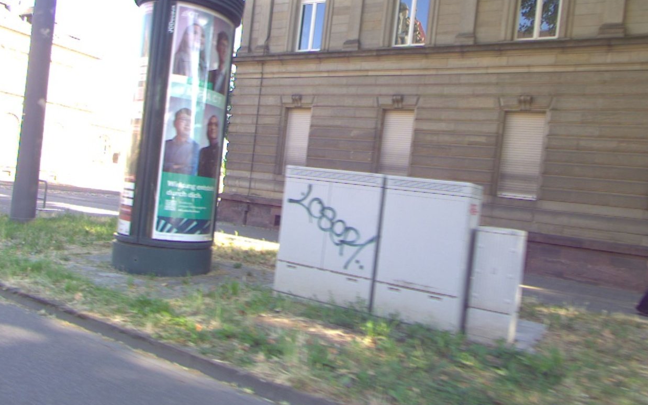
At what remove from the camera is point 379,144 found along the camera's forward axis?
48.9ft

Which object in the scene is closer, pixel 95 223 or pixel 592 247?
pixel 592 247

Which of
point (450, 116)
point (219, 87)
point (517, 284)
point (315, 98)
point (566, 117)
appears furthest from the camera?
point (315, 98)

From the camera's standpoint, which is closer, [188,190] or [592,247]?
[188,190]

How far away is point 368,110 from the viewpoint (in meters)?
15.0

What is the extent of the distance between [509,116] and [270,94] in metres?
7.57

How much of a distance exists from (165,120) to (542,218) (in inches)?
353

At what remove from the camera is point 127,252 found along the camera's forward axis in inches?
304

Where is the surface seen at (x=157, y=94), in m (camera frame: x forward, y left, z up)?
(7.69, 2.44, 1.53)

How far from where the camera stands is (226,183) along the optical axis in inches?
692

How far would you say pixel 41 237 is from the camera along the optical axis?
9.07 m

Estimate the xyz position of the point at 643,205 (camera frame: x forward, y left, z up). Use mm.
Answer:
(11177, -7047, -69)

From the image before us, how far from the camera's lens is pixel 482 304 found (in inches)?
218

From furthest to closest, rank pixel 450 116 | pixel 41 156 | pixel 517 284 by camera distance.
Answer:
1. pixel 450 116
2. pixel 41 156
3. pixel 517 284

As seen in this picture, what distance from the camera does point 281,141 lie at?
16667 millimetres

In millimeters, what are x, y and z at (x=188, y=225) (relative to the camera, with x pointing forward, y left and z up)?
(7919, 2065, -337)

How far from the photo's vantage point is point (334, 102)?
51.1 ft

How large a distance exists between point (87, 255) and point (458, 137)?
9.18 meters

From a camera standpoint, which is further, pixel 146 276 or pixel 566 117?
pixel 566 117

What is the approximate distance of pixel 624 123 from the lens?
11.5 m

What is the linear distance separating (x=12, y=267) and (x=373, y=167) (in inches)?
385

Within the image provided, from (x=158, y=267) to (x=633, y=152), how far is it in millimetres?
10244

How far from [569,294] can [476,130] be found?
5017 millimetres
